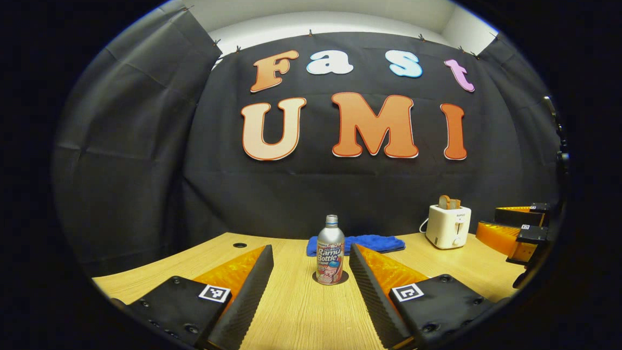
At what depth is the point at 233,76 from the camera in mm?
781

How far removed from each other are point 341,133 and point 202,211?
74.9 centimetres

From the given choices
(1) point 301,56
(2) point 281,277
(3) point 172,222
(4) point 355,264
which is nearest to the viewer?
(4) point 355,264

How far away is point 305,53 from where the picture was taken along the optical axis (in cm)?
74.0

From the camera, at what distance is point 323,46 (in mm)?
728

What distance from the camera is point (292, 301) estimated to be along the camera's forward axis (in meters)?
0.26

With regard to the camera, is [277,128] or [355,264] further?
[277,128]

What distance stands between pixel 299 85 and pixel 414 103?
1.778ft

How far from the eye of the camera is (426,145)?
0.62 m

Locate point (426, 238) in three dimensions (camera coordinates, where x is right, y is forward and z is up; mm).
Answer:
(481, 556, -299)

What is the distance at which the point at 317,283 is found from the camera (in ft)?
1.11

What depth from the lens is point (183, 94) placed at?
66.6 centimetres

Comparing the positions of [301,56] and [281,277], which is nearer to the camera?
[281,277]

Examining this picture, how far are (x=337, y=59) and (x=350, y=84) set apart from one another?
21.7 centimetres

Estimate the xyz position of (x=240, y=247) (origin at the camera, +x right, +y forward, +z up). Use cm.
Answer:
(-25.1, 53.9, -29.7)

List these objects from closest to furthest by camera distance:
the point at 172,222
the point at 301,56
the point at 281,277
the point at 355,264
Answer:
the point at 355,264 < the point at 281,277 < the point at 172,222 < the point at 301,56

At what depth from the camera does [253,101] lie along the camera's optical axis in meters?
0.74

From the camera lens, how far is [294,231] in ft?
2.20

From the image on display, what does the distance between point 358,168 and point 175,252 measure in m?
0.95

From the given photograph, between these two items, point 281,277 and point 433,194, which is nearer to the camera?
point 281,277

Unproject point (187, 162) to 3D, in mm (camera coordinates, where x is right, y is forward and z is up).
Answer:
(-623, 716, 72)

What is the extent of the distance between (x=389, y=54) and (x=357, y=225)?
99.0 cm

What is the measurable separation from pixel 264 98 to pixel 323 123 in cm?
34.0
